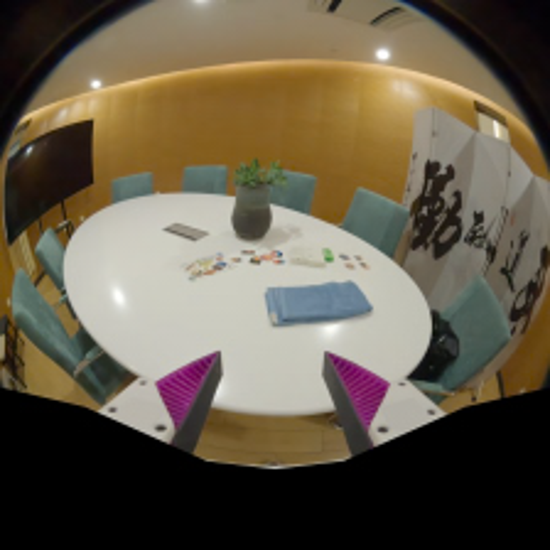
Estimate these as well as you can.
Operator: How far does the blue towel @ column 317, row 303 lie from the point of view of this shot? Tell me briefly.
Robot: Looks like 27.8 in.
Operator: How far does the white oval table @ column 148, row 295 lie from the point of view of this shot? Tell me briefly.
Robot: Looks like 26.7 in.
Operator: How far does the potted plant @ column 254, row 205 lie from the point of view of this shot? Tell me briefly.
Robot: Looks like 37.9 in.
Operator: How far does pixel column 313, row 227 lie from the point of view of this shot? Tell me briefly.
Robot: Looks like 50.9 in.
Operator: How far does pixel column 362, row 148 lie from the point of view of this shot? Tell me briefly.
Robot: Looks like 89.4 in.
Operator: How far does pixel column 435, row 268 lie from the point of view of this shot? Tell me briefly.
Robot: Looks like 57.7 in.
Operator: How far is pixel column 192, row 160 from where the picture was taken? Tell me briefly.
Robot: Somewhere near 118.4 in.
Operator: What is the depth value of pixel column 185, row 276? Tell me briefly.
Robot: I'd say 31.2 in.
